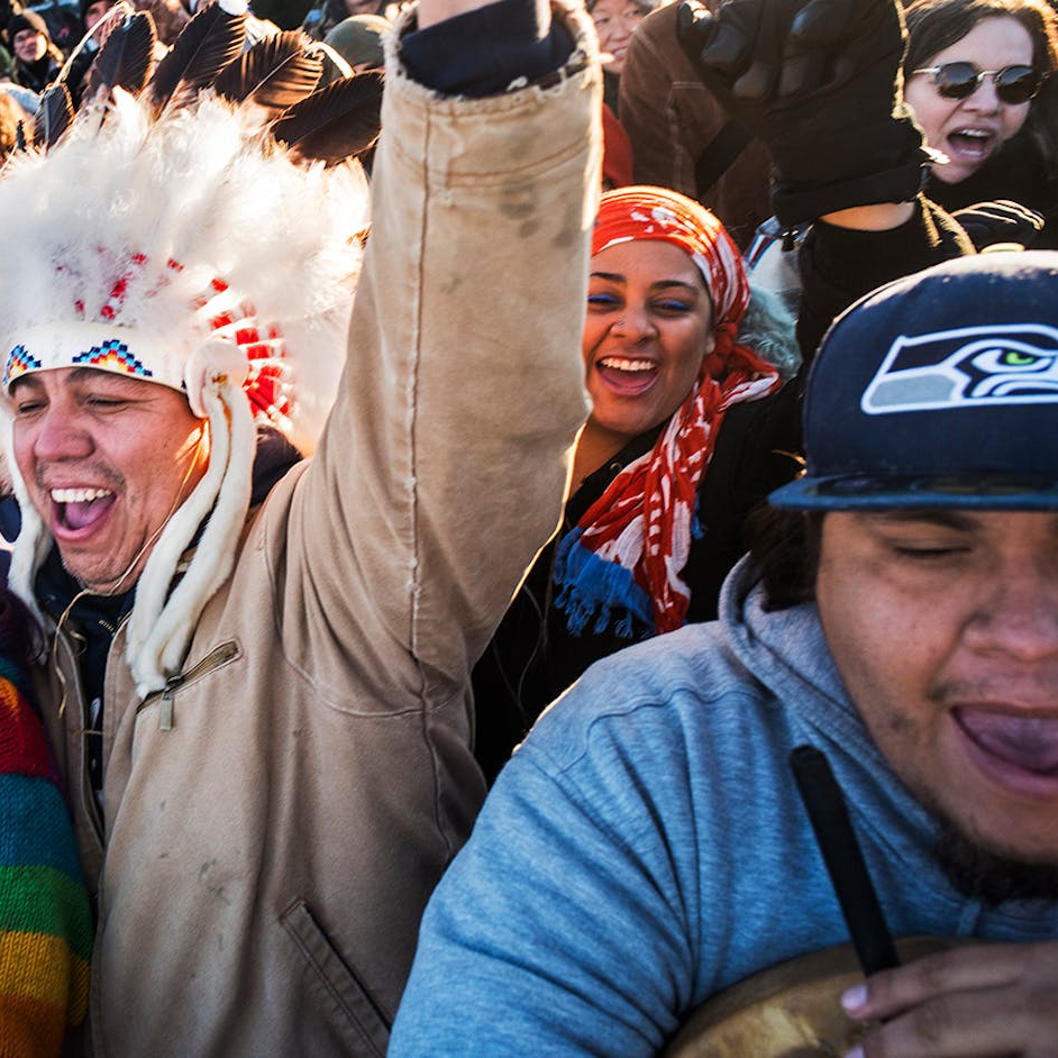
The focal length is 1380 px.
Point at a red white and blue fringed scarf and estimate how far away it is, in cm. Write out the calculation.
Pixel: (669, 475)
Edges: (621, 635), (704, 210)
Size in pixels = √((704 − 621)² + (635 − 210)²) = 433 px
Actual size ≈ 43.8 cm
Distance = focal length × actual size ÷ size in pixels = 1380 × 43.8 ÷ 433 = 139.6 cm
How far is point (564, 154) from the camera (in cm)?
88.9
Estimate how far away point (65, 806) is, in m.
1.237
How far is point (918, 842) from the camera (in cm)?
90.0
